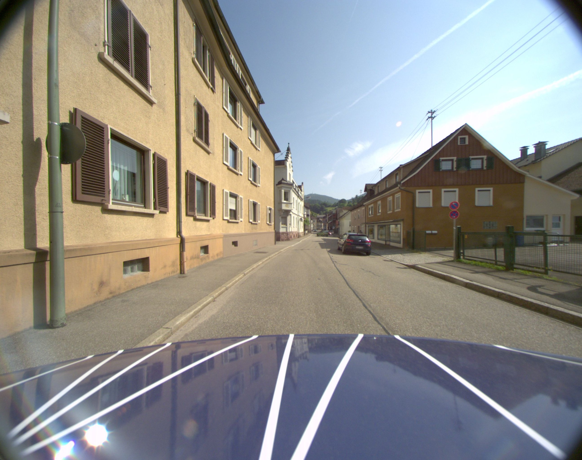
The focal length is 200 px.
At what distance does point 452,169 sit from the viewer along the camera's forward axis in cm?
1616

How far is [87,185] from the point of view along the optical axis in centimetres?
358

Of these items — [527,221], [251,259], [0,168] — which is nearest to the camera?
[0,168]

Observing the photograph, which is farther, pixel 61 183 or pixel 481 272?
pixel 481 272

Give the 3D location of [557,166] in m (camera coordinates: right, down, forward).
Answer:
(30.53, -7.53, 23.54)

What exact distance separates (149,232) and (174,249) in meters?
1.04

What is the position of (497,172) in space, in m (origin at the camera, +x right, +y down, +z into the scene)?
(15.79, -4.57, 15.68)

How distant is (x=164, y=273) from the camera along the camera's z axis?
564 cm

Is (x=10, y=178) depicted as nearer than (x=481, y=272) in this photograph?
Yes

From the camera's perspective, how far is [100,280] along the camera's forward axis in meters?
3.80

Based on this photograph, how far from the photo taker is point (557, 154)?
23.5 m

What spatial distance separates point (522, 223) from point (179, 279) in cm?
2308

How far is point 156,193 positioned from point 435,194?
60.7 feet

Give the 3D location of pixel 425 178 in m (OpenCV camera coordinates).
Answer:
(10.61, -4.26, 16.23)

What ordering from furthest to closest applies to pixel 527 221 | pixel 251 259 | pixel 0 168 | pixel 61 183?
pixel 527 221
pixel 251 259
pixel 61 183
pixel 0 168

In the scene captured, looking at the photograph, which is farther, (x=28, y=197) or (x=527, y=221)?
(x=527, y=221)

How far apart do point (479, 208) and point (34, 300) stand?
2243cm

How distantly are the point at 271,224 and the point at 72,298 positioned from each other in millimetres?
16767

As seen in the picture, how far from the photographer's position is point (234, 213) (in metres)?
12.1

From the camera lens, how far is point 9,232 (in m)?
2.67

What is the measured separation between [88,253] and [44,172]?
1.52m

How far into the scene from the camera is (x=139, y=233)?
191 inches

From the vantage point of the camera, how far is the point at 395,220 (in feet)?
60.9
